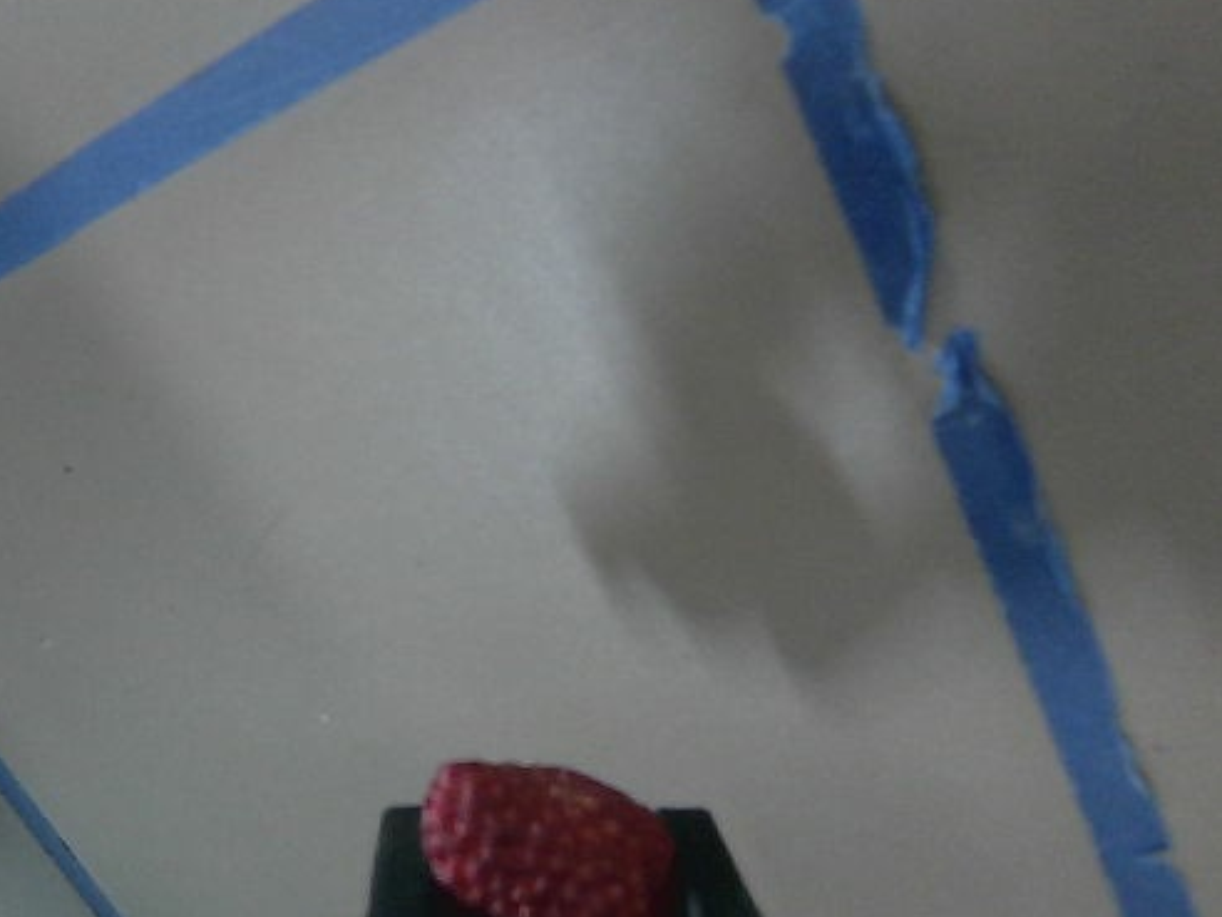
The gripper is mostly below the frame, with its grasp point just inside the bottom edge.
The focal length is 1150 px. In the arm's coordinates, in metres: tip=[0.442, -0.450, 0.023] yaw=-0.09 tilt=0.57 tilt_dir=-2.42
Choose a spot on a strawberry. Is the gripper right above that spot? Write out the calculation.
Strawberry: pixel (547, 863)
Where the gripper would land: (621, 722)
Offset right in the image ≈ 0.007 m, after correcting for the viewing angle (in raw pixels, the point is left of the landing spot)
Offset up in the image ≈ 0.026 m, after correcting for the viewing angle (in raw pixels, the point is below the landing spot)
Image right, in the arm's axes = (cos(yaw), sin(yaw)) = (cos(-0.09), sin(-0.09)) = (0.996, -0.090)
Image up, in the arm's axes = (-sin(yaw), cos(yaw)) = (0.090, 0.996)
Move = offset right × image right + offset up × image up = 0.007 × (0.996, -0.090) + 0.026 × (0.090, 0.996) = (0.009, 0.025) m
New position = tip + move = (0.442, -0.450) + (0.009, 0.025) = (0.451, -0.425) m
Length of the move = √(0.009² + 0.025²) = 0.027 m
Lined up (within 0.02 m)? 0.027 ≥ 0.02, so no
